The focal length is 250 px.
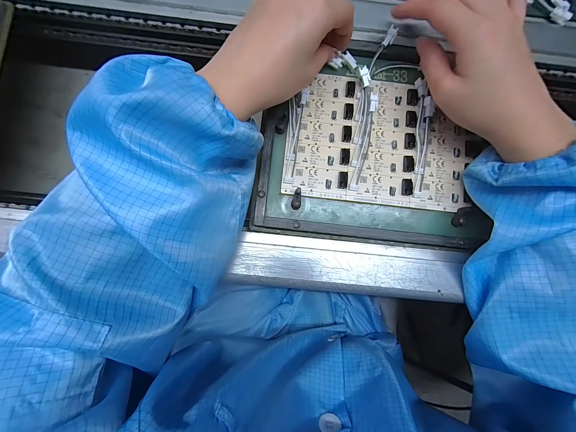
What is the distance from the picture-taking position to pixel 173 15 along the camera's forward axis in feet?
0.866

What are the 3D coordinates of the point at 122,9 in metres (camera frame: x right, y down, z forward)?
(-0.172, -0.214, 0.264)

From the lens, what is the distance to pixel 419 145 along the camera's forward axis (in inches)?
10.19

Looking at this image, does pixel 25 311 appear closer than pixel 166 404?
Yes

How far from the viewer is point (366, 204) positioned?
25.8 cm

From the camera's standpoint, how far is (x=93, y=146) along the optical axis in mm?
173

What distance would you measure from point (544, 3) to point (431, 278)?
1.059 feet

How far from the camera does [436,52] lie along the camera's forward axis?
22.2cm

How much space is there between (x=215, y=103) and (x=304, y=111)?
4.70 inches

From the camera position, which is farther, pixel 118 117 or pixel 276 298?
pixel 276 298

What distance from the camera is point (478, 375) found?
0.318 meters

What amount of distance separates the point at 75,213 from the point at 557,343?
0.376 m

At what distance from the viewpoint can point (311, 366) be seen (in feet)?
0.910

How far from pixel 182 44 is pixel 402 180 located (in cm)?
29.3

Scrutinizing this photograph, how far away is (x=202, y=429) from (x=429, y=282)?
226 mm

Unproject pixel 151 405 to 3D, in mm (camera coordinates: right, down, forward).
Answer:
(-95, 132, 177)

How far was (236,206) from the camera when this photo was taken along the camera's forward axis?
0.207 metres

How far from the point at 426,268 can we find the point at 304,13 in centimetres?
23.6

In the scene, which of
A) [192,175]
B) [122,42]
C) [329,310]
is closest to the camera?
[192,175]

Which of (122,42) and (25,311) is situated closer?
(25,311)

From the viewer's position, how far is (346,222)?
0.256 meters

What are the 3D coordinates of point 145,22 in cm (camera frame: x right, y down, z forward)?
(-15.2, -20.6, 27.1)

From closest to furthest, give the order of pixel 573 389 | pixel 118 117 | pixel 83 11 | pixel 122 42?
pixel 118 117 < pixel 573 389 < pixel 83 11 < pixel 122 42
